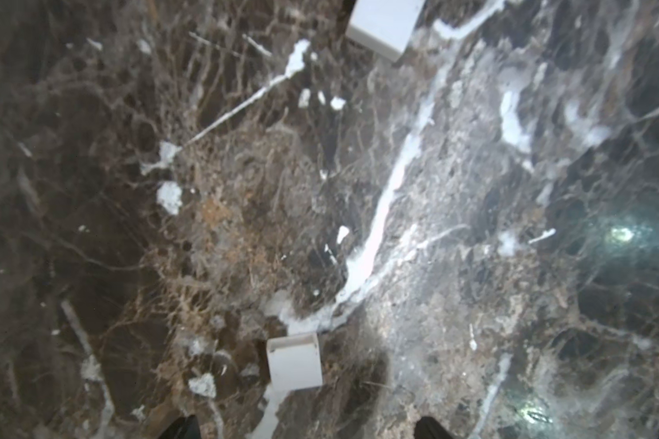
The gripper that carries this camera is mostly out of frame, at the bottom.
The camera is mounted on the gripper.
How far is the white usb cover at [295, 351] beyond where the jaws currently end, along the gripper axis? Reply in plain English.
Still 0.7 inches.
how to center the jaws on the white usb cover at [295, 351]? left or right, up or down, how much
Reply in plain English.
0.1 inches to the left and 0.6 inches up, then it's aligned.
